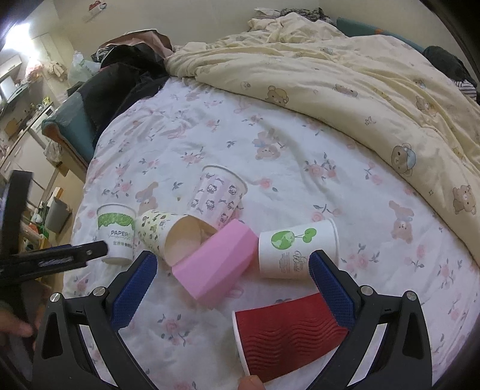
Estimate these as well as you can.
Depth to the tree-print cup at [297, 252], please. Round it. -> 17 centimetres.
will need to grip the pink cup at [215, 264], how wide is it
Round it. -> 6 centimetres.
Looking at this photo, is the yellowish patterned cup at [167, 237] or the red ribbed cup at [288, 336] farther from where the picture was taken? -> The yellowish patterned cup.
Now find how far the kitten-print cup at [217, 195] is from the red ribbed cup at [288, 336]. Round it. -> 17 centimetres.
what is distance of the cream bear-print quilt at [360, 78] to the camera
Round it. -> 30 centimetres.
The kitten-print cup at [217, 195] and the pink cup at [215, 264]: which is further from the camera? -> The kitten-print cup.
